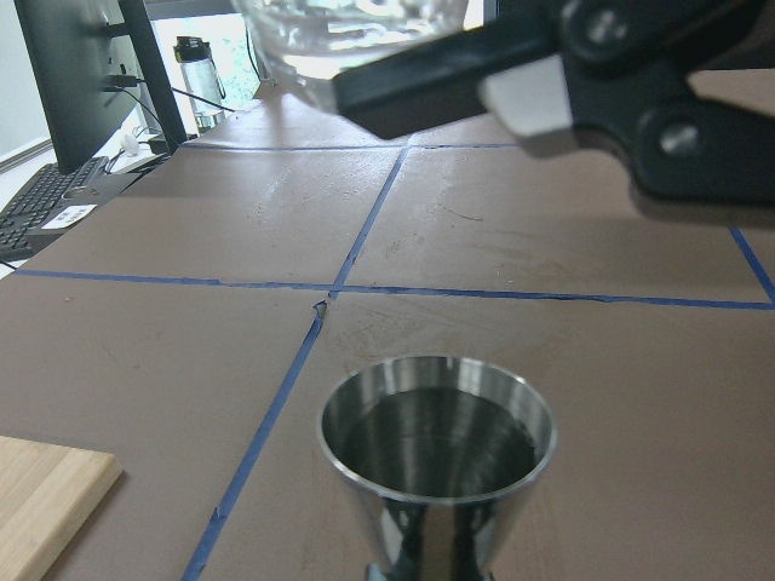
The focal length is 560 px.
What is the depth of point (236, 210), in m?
0.750
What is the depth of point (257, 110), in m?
1.141
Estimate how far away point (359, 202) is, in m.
0.733
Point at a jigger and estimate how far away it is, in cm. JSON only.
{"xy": [440, 442], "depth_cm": 15.7}
